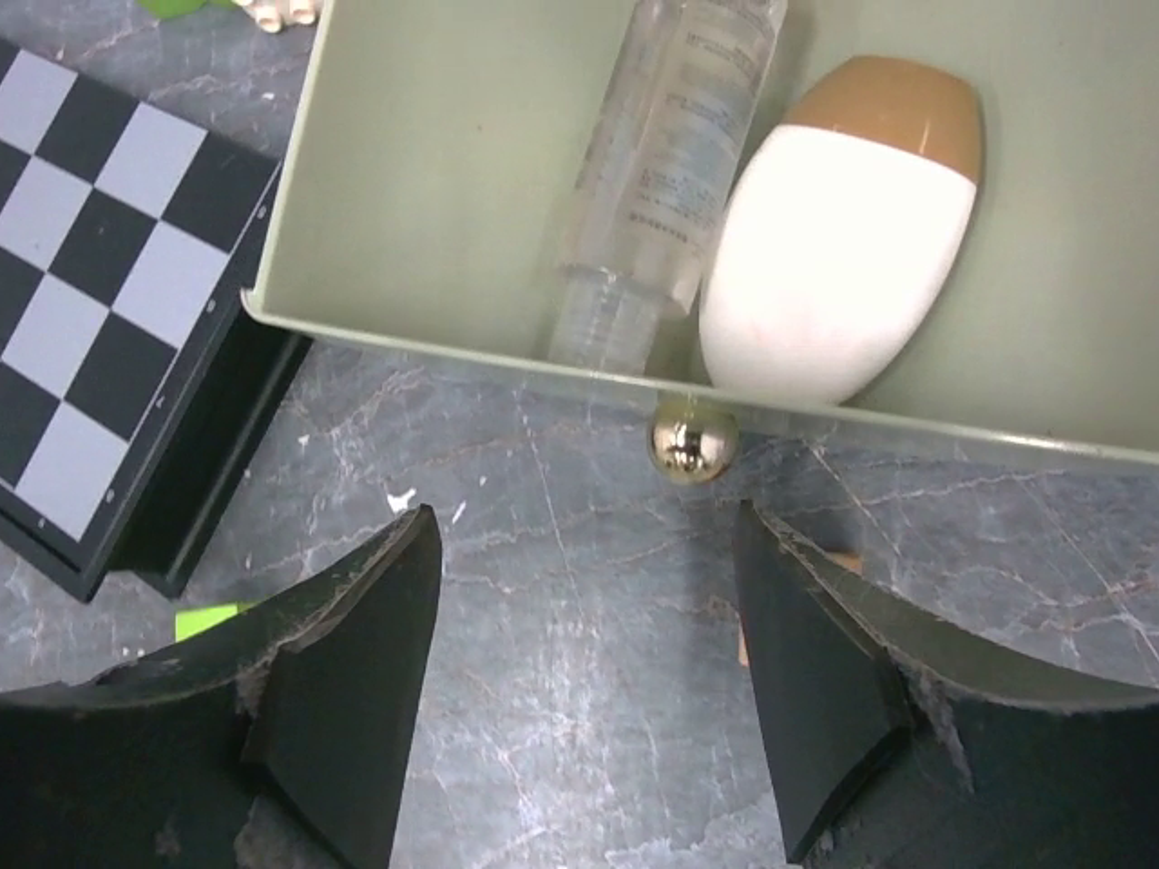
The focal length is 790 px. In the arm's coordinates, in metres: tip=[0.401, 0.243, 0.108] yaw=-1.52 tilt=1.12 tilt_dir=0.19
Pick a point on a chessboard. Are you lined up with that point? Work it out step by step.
Chessboard: at (57, 366)
Going straight down, the gripper lands at: (674, 556)
Gap right in the image ≈ -0.208 m
Gap up in the image ≈ 0.067 m
Image right, in the arm's axes = (cos(yaw), sin(yaw)) = (cos(-1.52), sin(-1.52)) = (0.051, -0.999)
Image up, in the arm's axes = (-sin(yaw), cos(yaw)) = (0.999, 0.051)
Move = gap right × image right + gap up × image up = -0.208 × (0.051, -0.999) + 0.067 × (0.999, 0.051) = (0.056, 0.211) m
Target = tip + move = (0.401, 0.243) + (0.056, 0.211) = (0.457, 0.454) m
Length of the move = √(0.056² + 0.211²) = 0.218 m
Lined up (within 0.02 m)? 0.218 ≥ 0.02, so no
